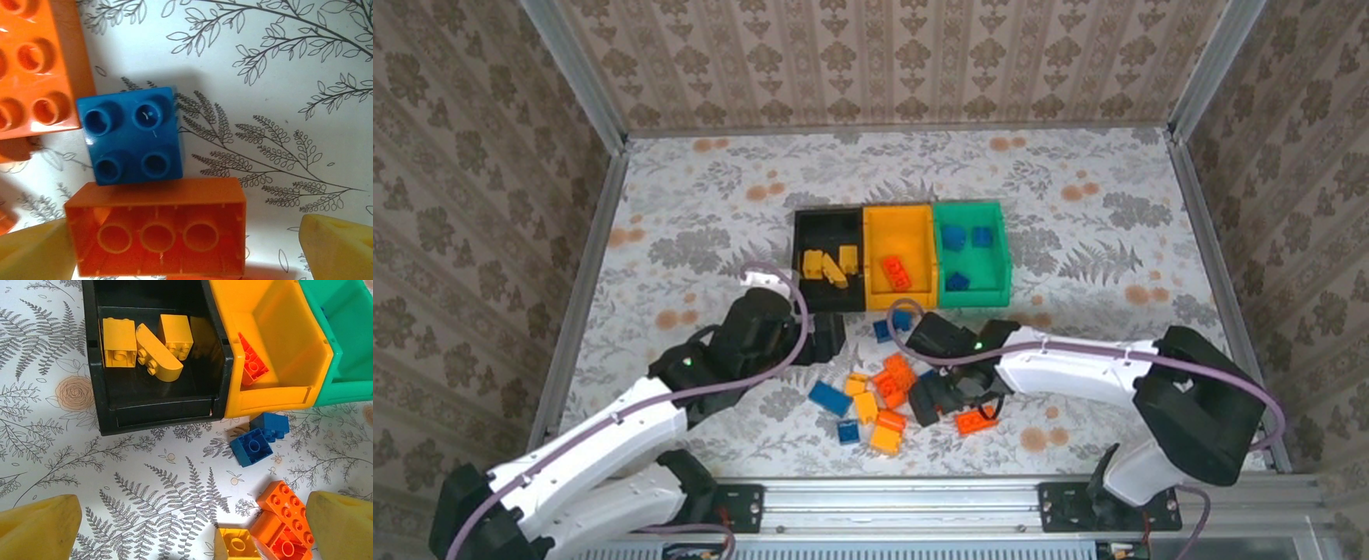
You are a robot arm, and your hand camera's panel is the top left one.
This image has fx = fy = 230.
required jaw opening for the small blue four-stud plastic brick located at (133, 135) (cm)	3.1
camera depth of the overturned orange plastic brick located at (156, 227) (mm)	89
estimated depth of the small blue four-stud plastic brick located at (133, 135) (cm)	7.5
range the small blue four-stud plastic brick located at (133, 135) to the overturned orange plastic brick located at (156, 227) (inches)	1.5
